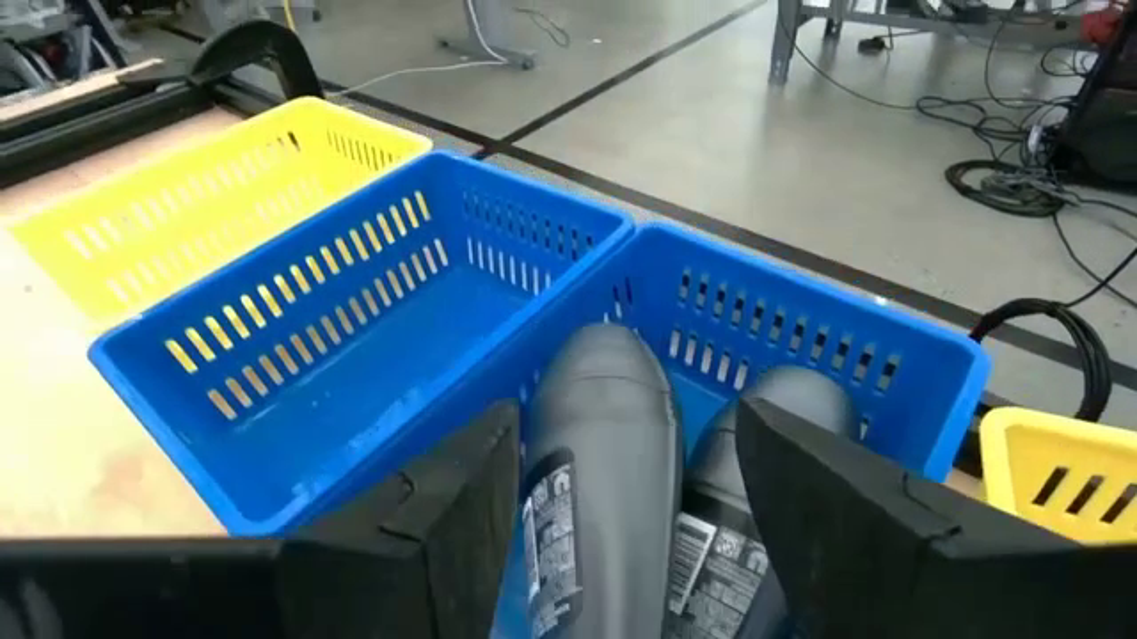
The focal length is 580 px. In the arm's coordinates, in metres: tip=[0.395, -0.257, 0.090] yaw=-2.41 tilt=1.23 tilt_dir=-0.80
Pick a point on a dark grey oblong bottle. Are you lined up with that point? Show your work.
Dark grey oblong bottle: at (601, 480)
Where the gripper would land if it went straight down: (630, 494)
Offset right in the picture ≈ -0.006 m
Offset up in the picture ≈ 0.004 m
Picture right, in the arm's axes = (cos(yaw), sin(yaw)) = (cos(-2.41), sin(-2.41)) = (-0.744, -0.668)
Picture up, in the arm's axes = (-sin(yaw), cos(yaw)) = (0.668, -0.744)
Move = offset right × picture right + offset up × picture up = -0.006 × (-0.744, -0.668) + 0.004 × (0.668, -0.744) = (0.007, 0.001) m
New position = tip + move = (0.395, -0.257) + (0.007, 0.001) = (0.402, -0.256) m
Length of the move = √(0.007² + 0.001²) = 0.007 m
Lined up (within 0.02 m)? 0.007 < 0.02, so yes
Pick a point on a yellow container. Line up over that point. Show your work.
Yellow container: at (132, 238)
Where the gripper would land if it went straight down: (630, 494)
Offset right in the picture ≈ -0.225 m
Offset up in the picture ≈ 0.159 m
Picture right, in the arm's axes = (cos(yaw), sin(yaw)) = (cos(-2.41), sin(-2.41)) = (-0.744, -0.668)
Picture up, in the arm's axes = (-sin(yaw), cos(yaw)) = (0.668, -0.744)
Move = offset right × picture right + offset up × picture up = -0.225 × (-0.744, -0.668) + 0.159 × (0.668, -0.744) = (0.274, 0.032) m
New position = tip + move = (0.395, -0.257) + (0.274, 0.032) = (0.669, -0.225) m
Length of the move = √(0.274² + 0.032²) = 0.276 m
Lined up before the move (within 0.02 m)? 0.276 ≥ 0.02, so no
